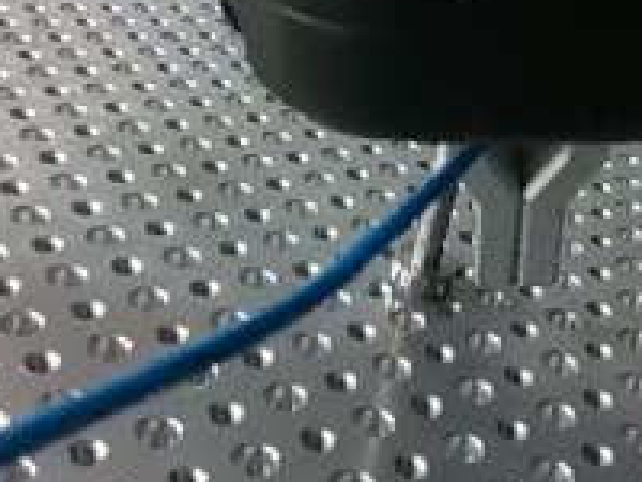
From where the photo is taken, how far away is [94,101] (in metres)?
0.323

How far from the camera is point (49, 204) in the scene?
267mm

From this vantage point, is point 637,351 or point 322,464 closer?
point 322,464

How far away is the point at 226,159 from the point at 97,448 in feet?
0.419

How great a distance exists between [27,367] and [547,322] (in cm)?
12.7

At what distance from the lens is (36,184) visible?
274mm

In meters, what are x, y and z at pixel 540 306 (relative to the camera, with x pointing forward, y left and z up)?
(0.262, -0.060, -0.018)

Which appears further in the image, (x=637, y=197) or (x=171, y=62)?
(x=171, y=62)

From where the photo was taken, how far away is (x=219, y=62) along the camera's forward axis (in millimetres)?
369

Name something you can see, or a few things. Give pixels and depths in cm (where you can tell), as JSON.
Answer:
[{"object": "cable", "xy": [158, 374]}, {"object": "thin post", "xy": [434, 245], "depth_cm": 25.5}]

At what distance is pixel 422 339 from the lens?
241 millimetres

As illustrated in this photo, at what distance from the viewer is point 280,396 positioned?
21.9 centimetres

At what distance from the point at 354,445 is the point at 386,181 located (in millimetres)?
121

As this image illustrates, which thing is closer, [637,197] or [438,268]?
[438,268]

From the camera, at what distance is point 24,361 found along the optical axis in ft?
0.703

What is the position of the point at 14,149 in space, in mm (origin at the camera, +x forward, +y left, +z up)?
(288, 85, 26)

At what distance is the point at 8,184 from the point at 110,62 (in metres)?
0.091

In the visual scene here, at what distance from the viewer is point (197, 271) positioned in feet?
0.823
